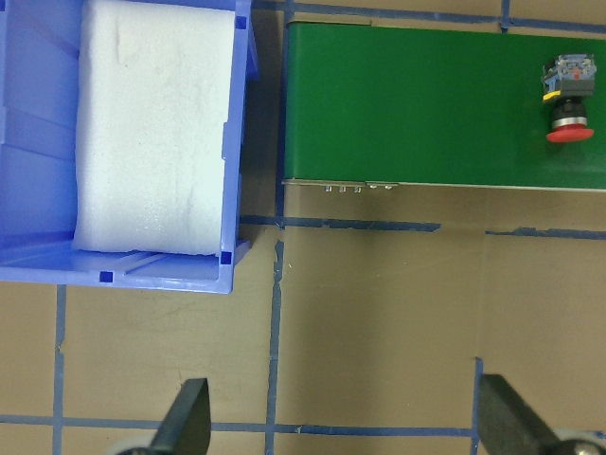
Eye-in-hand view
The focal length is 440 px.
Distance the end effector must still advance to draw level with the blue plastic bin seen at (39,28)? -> about 24.9 centimeters
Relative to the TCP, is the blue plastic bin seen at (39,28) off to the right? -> no
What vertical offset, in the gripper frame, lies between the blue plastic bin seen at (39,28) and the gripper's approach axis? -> up 20.7 centimeters
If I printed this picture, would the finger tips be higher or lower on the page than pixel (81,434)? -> higher
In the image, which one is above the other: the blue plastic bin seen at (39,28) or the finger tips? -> the blue plastic bin seen at (39,28)
